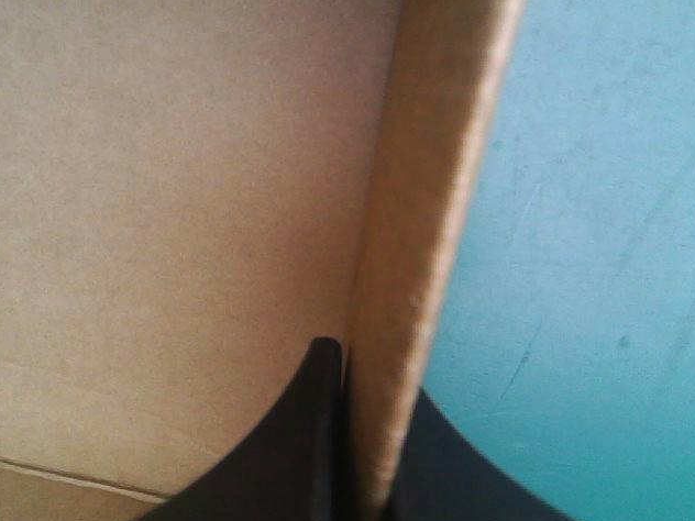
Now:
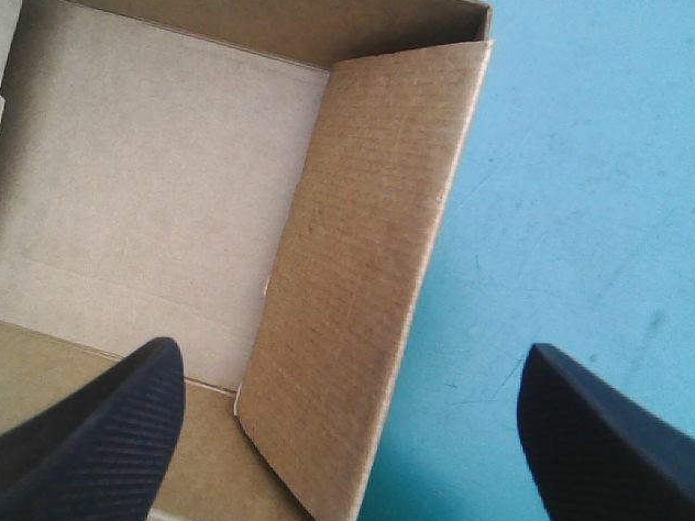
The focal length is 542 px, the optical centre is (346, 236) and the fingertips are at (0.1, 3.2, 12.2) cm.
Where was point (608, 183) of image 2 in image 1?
[626, 90]
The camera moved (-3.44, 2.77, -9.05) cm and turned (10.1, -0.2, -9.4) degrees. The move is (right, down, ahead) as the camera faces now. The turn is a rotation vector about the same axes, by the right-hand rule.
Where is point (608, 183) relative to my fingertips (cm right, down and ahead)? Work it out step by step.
Same point in image 1: (626, 90)
Lens distortion: small
Corrected for the turn = (626, 90) rotated by (-10.1, 0.2, 9.4) degrees = (634, 234)
Shift in y = 234 − 183 = 51 px
Pixels from centre = 234 − 236 = -2 px
Depth = (focal length × move down − pixels from centre × move ahead) ÷ shift = (542 × 2.77 − (-2) × (-9.05)) ÷ 51 = (1501.34 − 18.1) ÷ 51 = 1483.24 ÷ 51 = 29.1 cm
Right of the camera = (x − centre x) × depth ÷ focal length = (608 − 346) × 29.1 ÷ 542 = 14.1 cm
Down from the camera = (y − centre y) × depth ÷ focal length = (183 − 236) × 29.1 ÷ 542 = -2.8 cm
Offset = (right, down, depth) − fingertips = (14.1, -2.8, 29.1) − (0.1, 3.2, 12.2) = (14.0, -6.0, 16.9) cm
Would closing now pinch that exact spot? no
